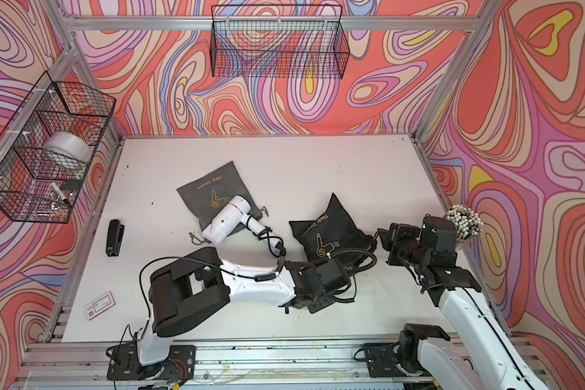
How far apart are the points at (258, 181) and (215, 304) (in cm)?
66.6
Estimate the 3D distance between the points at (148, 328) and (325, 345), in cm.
45.8
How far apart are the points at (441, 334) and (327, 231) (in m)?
0.351
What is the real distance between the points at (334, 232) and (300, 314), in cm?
23.9
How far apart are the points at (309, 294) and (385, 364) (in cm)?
31.8
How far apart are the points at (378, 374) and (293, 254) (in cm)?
34.5
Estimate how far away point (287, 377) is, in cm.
73.8
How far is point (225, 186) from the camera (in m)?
1.062
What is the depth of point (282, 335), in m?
0.789
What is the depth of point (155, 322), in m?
0.490
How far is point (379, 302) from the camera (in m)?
0.848
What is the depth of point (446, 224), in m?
0.644
